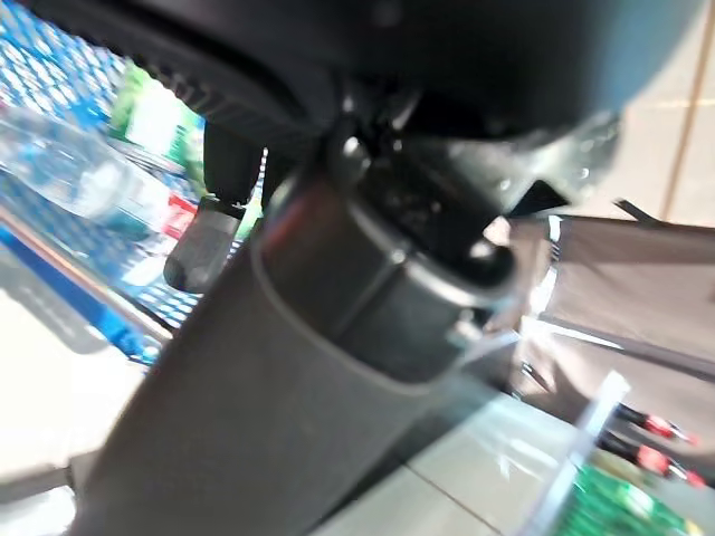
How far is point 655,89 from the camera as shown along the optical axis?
1.02m

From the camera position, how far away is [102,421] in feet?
1.52

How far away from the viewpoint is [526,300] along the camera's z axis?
1.39 m

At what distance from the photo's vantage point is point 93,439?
0.46 meters

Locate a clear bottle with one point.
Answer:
[83,175]

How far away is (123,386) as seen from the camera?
1.568 feet
